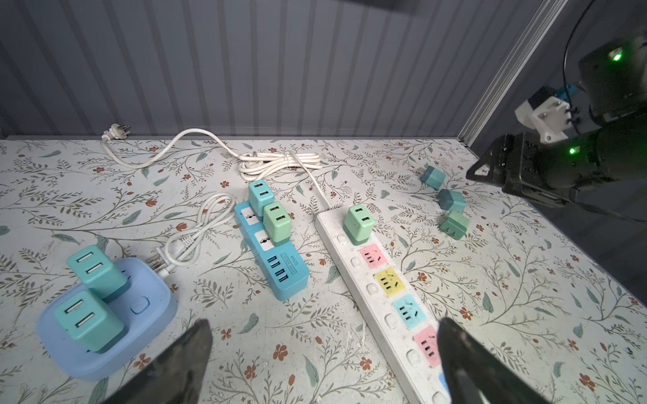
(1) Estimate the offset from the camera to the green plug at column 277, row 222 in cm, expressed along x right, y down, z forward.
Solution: (-6.2, 2.5, 30.2)
